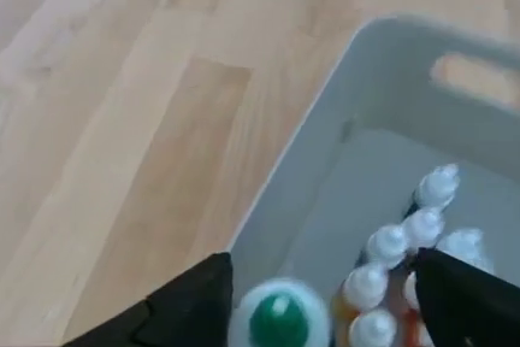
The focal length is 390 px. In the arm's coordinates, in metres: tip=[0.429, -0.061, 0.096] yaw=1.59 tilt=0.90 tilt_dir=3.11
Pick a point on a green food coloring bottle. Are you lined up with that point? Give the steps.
Green food coloring bottle: at (281, 330)
Spot straight below the gripper: (295, 333)
Error right in the image ≈ -0.010 m
Error up in the image ≈ -0.019 m
Image right, in the arm's axes = (cos(yaw), sin(yaw)) = (cos(1.59), sin(1.59)) = (-0.019, 1.000)
Image up, in the arm's axes = (-sin(yaw), cos(yaw)) = (-1.000, -0.019)
Move = error right · image right + error up · image up = -0.010 · (-0.019, 1.000) + (-0.019) · (-1.000, -0.019) = (0.019, -0.010) m
Goal = tip + move = (0.429, -0.061) + (0.019, -0.010) = (0.448, -0.071) m
Length of the move = √(0.019² + (-0.010)²) = 0.021 m
Lined up (within 0.02 m)? 0.021 ≥ 0.02, so no
